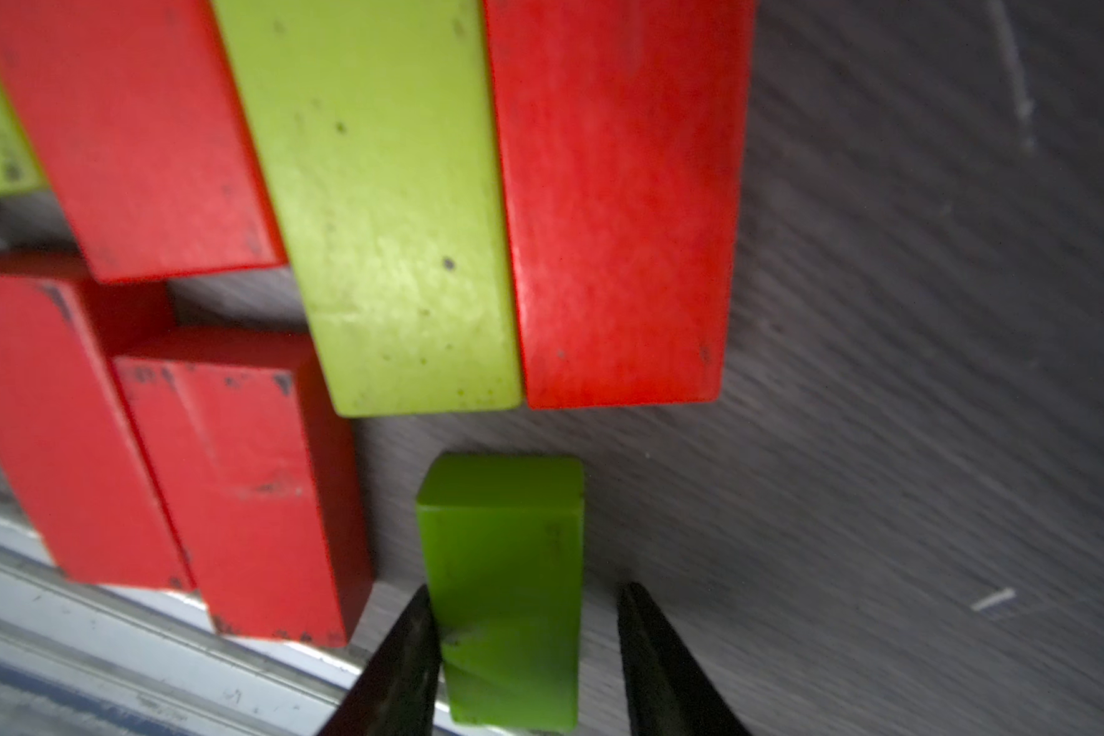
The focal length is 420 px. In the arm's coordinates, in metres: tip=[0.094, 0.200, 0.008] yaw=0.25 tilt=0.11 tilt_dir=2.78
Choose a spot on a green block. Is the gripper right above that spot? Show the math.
Green block: pixel (502, 557)
Where the gripper would land: (542, 603)
Error right in the image ≈ -0.006 m
Error up in the image ≈ 0.023 m
Image right, in the arm's axes = (cos(yaw), sin(yaw)) = (cos(0.25), sin(0.25)) = (0.969, 0.247)
Image up, in the arm's axes = (-sin(yaw), cos(yaw)) = (-0.247, 0.969)
Move = error right × image right + error up × image up = -0.006 × (0.969, 0.247) + 0.023 × (-0.247, 0.969) = (-0.011, 0.021) m
Goal = tip + move = (0.094, 0.200) + (-0.011, 0.021) = (0.083, 0.221) m
Length of the move = √((-0.011)² + 0.021²) = 0.024 m
Lined up (within 0.02 m)? 0.024 ≥ 0.02, so no
